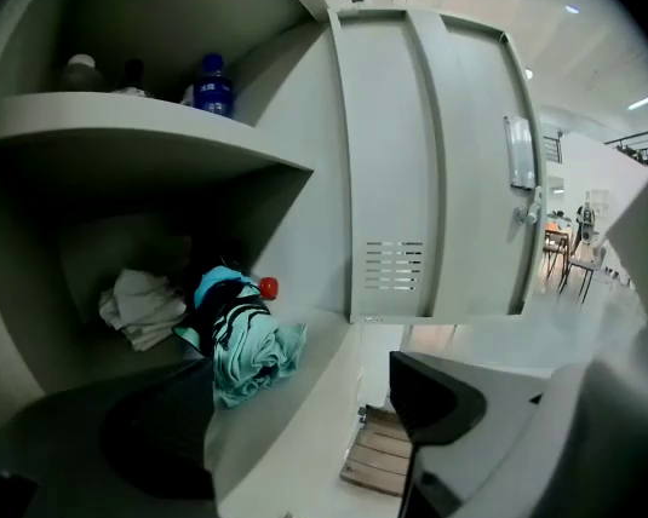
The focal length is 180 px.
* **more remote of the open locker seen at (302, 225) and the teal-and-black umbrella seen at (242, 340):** The open locker
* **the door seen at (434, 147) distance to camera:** 7.0 in
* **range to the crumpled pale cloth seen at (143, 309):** 6.8 in
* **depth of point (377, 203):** 8.2 in
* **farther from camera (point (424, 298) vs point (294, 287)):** Point (294, 287)
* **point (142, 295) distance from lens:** 7.0 in
